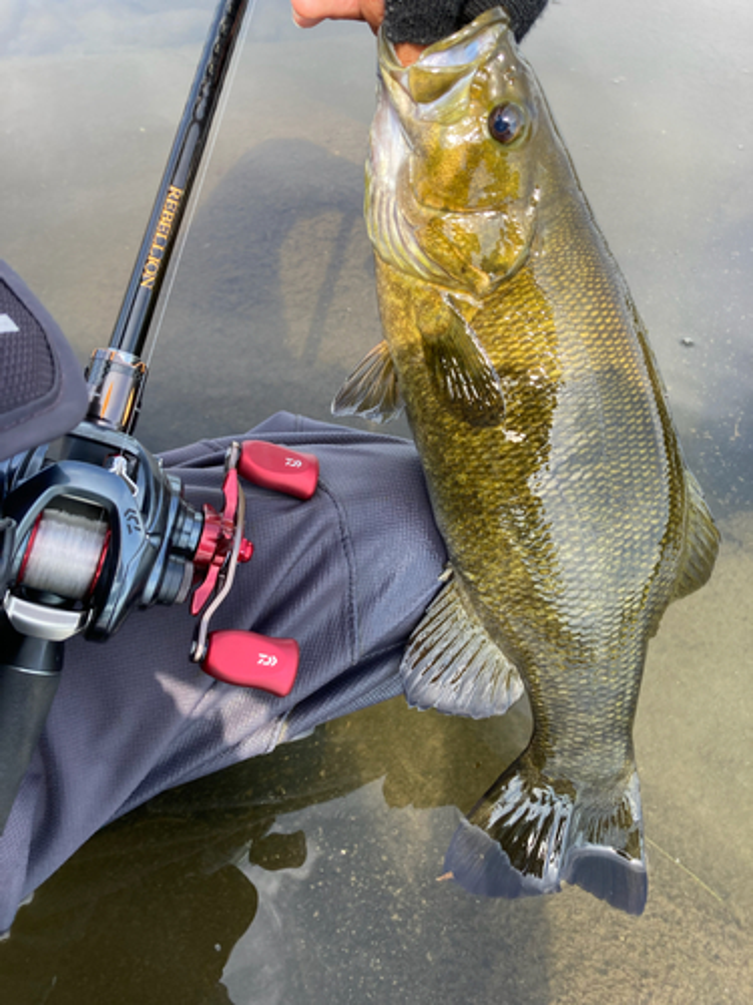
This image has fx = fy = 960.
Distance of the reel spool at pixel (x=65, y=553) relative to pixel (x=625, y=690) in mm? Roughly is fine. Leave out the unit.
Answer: 296
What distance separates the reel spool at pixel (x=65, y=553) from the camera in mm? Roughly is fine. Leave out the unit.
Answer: 349
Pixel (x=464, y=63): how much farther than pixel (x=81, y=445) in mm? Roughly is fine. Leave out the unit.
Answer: 74
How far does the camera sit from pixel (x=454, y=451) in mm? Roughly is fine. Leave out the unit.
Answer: 492
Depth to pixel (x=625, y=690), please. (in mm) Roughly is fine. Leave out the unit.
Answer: 500
